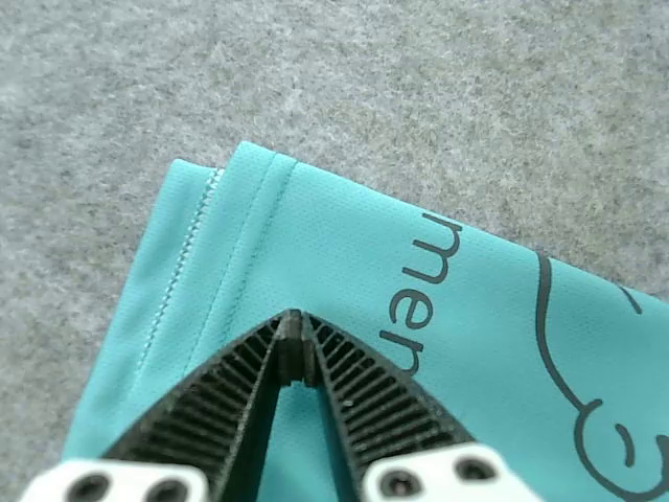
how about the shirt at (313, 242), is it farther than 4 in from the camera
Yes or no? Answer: Yes.
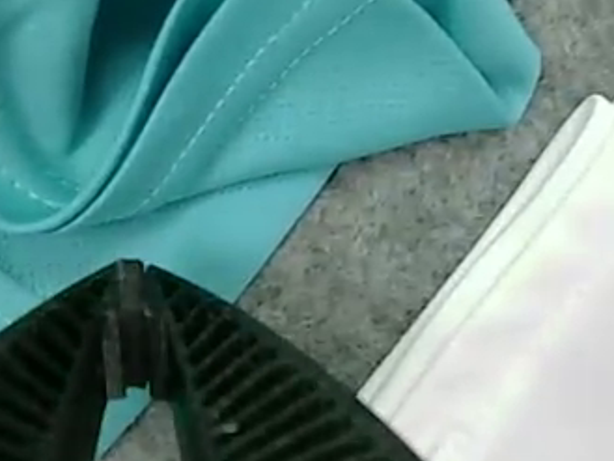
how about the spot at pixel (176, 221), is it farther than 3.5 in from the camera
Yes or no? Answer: Yes.
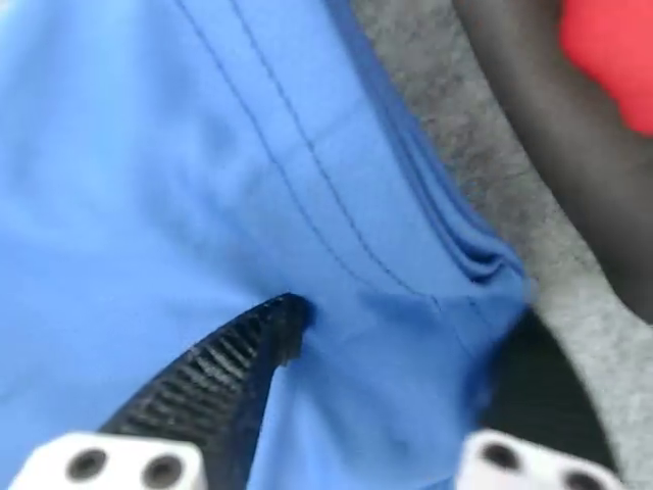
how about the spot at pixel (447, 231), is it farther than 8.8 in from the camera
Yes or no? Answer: No.
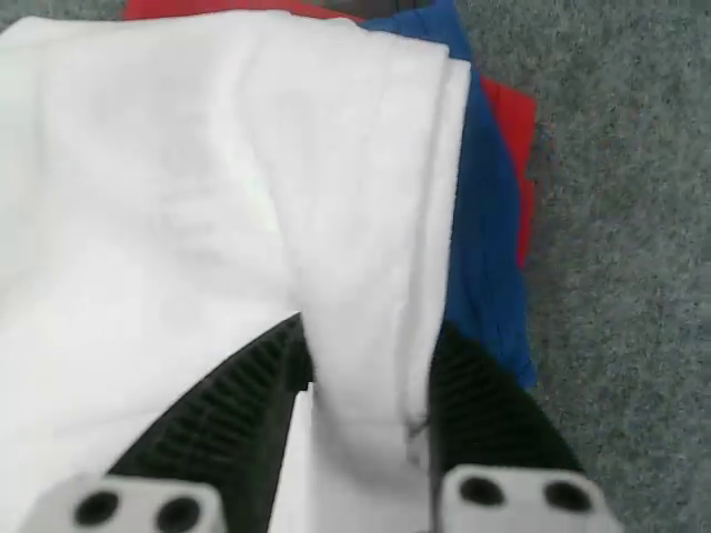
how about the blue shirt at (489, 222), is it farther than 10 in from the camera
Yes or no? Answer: No.
